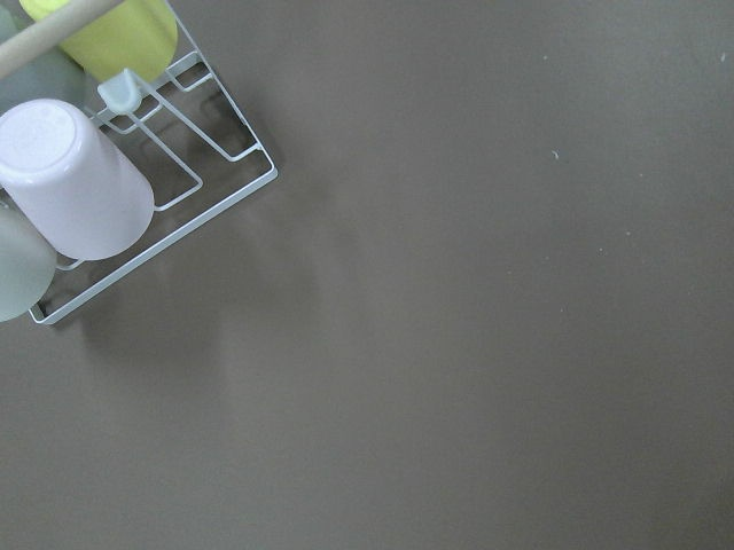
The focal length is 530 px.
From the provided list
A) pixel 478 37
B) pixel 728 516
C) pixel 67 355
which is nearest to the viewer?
pixel 728 516

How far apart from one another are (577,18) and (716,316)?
0.272m

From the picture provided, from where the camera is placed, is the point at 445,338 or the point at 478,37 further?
the point at 478,37

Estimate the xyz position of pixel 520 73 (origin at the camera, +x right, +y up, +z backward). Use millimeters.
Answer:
(129, 173, -452)

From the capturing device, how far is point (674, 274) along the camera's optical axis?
41.6cm

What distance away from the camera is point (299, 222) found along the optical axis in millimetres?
440

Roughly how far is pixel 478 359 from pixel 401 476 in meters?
0.106

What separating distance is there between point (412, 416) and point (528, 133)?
0.249 m

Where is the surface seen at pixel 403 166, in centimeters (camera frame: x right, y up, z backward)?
(3.0, 9.3, -44.4)

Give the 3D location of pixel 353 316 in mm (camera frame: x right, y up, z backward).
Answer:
(-11, -31, -424)

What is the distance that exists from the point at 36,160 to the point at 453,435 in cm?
32.7

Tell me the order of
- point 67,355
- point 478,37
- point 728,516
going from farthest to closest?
point 478,37
point 67,355
point 728,516

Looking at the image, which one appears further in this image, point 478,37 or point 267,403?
point 478,37

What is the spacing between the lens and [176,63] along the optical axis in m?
0.454

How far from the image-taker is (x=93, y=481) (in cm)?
41.3

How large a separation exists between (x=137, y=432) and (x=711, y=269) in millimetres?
467

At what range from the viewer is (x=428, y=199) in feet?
1.436

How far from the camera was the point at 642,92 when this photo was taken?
0.443 metres

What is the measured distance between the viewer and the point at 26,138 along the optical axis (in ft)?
0.947

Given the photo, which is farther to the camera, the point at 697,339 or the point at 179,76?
the point at 179,76

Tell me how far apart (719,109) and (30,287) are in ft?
1.760

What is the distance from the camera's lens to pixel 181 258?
0.441m

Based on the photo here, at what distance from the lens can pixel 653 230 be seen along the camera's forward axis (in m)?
0.423
